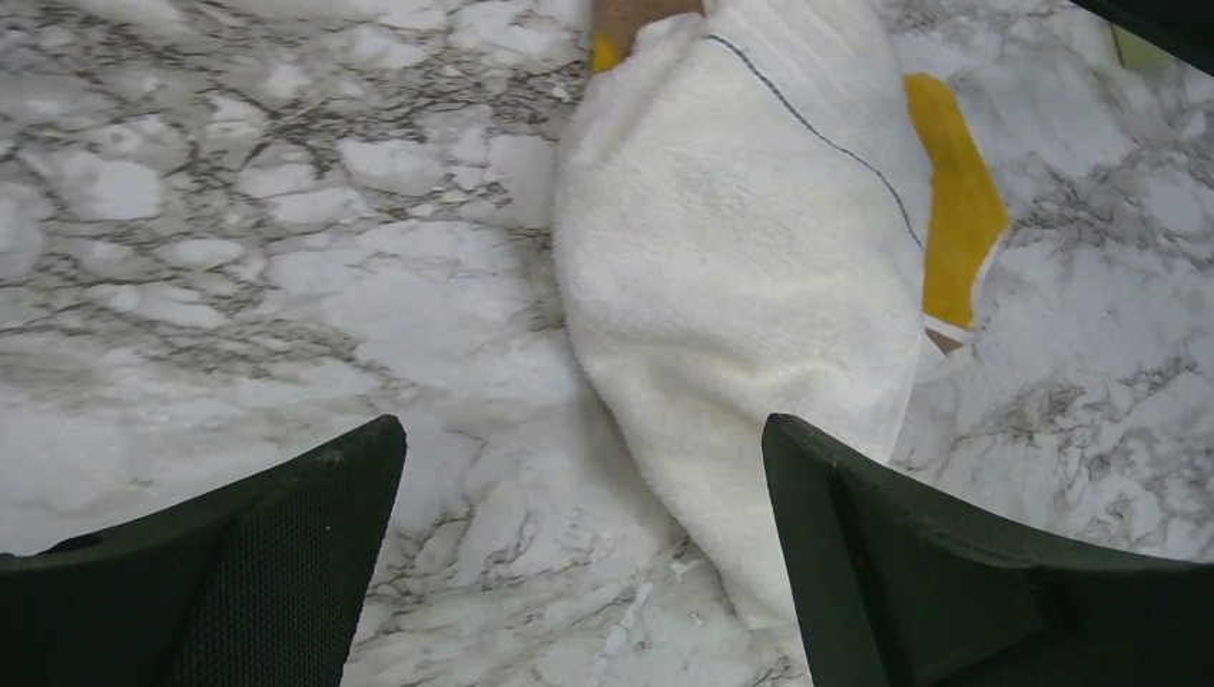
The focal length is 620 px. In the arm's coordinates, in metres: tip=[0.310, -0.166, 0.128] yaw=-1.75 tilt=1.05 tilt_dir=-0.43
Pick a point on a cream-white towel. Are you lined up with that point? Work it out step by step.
Cream-white towel: at (743, 178)
Spot straight below the gripper: (478, 428)
Offset right in the image: about 0.085 m
Offset up in the image: about 0.097 m
Image right, in the arm's axes = (cos(yaw), sin(yaw)) = (cos(-1.75), sin(-1.75)) = (-0.178, -0.984)
Image up, in the arm's axes = (-sin(yaw), cos(yaw)) = (0.984, -0.178)
Move = offset right * image right + offset up * image up = 0.085 * (-0.178, -0.984) + 0.097 * (0.984, -0.178) = (0.080, -0.101) m
New position = tip + move = (0.310, -0.166) + (0.080, -0.101) = (0.390, -0.267) m
Length of the move = sqrt(0.080^2 + (-0.101)^2) = 0.129 m
Lined up (within 0.02 m)? 0.129 >= 0.02, so no
